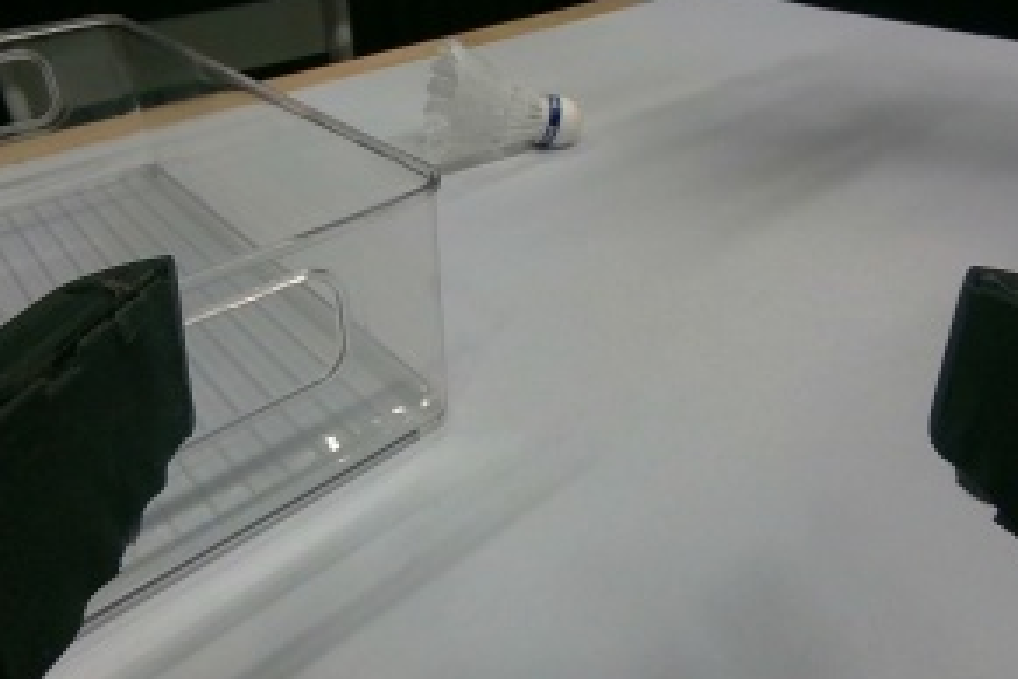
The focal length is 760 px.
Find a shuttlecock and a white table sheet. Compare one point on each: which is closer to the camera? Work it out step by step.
Shuttlecock: pixel (491, 117), depth ~ 37.5 cm
White table sheet: pixel (676, 512), depth ~ 19.9 cm
Compare the depths: 19.9 < 37.5
Closer to the camera: white table sheet
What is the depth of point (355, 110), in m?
0.460
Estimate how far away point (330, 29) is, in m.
2.054
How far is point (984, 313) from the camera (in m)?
0.079
